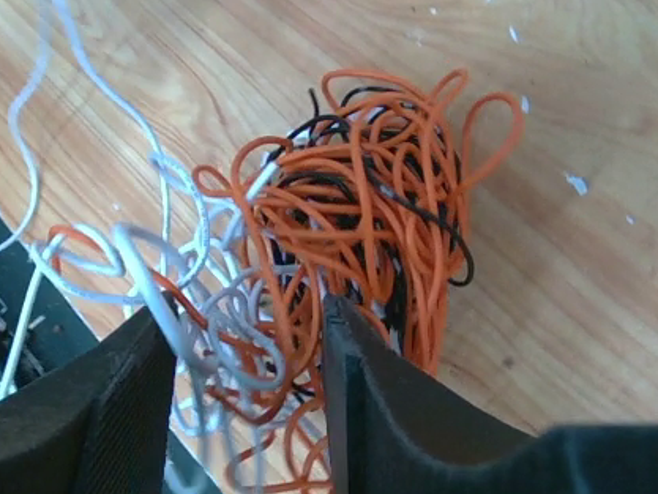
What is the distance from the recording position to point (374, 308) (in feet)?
0.490

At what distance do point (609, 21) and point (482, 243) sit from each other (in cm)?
6.9

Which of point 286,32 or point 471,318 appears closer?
point 471,318

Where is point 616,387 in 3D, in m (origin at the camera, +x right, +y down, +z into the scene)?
(0.072, 0.035, 0.176)

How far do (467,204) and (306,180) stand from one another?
54mm

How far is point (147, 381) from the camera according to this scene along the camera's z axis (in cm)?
11.0

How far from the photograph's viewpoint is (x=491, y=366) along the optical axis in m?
0.187

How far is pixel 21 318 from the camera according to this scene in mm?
257

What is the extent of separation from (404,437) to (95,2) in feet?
0.762

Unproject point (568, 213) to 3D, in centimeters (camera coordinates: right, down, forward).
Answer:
(6.3, -0.9, 18.4)

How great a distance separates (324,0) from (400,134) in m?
0.074

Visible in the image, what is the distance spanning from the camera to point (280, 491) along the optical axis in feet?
0.664

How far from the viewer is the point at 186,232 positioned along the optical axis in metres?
0.225

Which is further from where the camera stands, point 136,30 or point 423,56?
point 136,30

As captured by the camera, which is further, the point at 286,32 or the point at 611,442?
the point at 286,32

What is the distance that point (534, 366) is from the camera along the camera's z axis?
183 millimetres

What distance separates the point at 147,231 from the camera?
229mm

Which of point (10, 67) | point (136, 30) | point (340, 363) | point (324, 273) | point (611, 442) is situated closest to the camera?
point (611, 442)

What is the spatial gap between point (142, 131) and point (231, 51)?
0.043 meters

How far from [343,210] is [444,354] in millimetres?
61

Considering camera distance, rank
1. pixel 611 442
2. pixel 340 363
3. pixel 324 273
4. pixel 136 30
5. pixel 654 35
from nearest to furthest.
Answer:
pixel 611 442 < pixel 340 363 < pixel 324 273 < pixel 654 35 < pixel 136 30

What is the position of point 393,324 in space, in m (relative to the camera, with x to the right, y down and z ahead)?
(0.014, 0.017, 0.153)

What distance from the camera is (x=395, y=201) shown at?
0.504 ft
